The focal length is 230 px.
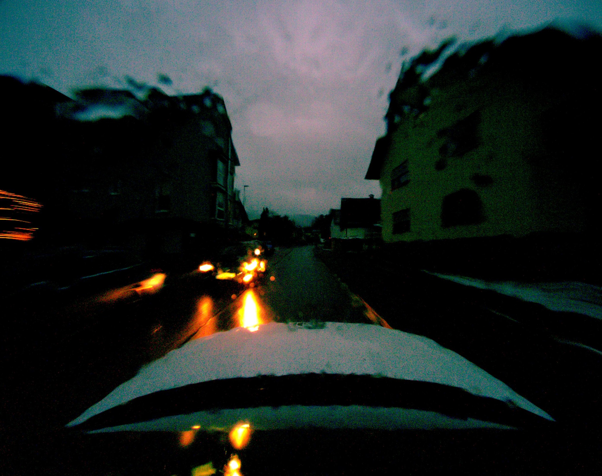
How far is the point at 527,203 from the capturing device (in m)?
6.78

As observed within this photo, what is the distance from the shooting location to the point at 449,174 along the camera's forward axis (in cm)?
988

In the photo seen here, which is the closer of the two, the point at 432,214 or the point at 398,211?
the point at 432,214

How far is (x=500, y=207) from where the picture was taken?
7608mm

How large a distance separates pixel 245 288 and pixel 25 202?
18.8 ft

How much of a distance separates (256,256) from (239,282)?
4.14 feet

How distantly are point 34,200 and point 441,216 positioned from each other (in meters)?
13.9

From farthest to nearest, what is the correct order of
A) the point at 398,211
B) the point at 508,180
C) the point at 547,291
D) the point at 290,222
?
the point at 290,222
the point at 398,211
the point at 508,180
the point at 547,291

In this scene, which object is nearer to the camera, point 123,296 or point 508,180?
point 123,296

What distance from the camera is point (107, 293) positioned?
12.1 feet

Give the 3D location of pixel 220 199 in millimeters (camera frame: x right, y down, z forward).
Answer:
(-7376, -3223, 19671)

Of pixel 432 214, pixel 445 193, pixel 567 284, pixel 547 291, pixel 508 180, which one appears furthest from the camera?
pixel 432 214

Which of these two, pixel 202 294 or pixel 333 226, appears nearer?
pixel 202 294

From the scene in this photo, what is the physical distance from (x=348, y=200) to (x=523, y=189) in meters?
35.5

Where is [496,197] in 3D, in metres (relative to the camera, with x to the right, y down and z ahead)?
(6.58, -1.34, 7.74)

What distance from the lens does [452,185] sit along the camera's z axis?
31.9 feet

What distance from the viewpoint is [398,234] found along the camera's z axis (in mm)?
14171

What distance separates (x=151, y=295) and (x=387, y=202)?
14.5 metres

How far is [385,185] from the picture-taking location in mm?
15807

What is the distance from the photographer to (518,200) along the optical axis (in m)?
7.04

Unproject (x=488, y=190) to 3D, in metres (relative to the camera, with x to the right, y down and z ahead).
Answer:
(6.53, -1.63, 8.03)

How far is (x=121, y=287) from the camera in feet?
12.9

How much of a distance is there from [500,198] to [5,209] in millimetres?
13597
